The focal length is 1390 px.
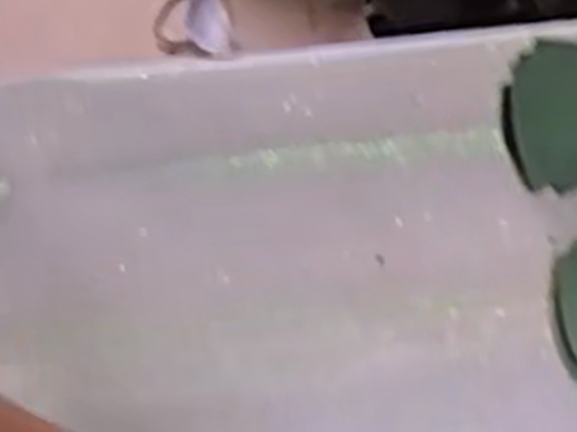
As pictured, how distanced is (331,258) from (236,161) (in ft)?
0.221

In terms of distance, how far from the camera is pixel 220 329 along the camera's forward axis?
26.16 inches

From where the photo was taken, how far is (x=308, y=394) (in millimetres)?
644

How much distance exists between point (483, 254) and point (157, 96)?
0.177 metres

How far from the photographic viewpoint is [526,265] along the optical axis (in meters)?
0.664

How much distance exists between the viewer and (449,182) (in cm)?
68.0

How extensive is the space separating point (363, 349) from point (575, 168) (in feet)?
0.435

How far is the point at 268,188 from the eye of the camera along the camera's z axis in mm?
686

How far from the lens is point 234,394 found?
648mm

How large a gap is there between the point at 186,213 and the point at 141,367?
77 mm

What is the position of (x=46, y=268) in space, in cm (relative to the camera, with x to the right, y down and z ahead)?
(-11.2, 2.5, 67.9)

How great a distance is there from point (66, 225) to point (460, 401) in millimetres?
204

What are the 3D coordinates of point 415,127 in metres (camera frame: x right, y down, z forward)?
(0.062, -0.044, 0.689)

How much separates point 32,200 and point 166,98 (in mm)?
81

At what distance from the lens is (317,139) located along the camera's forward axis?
2.268ft

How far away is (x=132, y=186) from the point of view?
68.5 centimetres

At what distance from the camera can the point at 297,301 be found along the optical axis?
0.667m

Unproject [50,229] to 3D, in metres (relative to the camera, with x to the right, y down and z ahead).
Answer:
(-0.110, 0.007, 0.680)
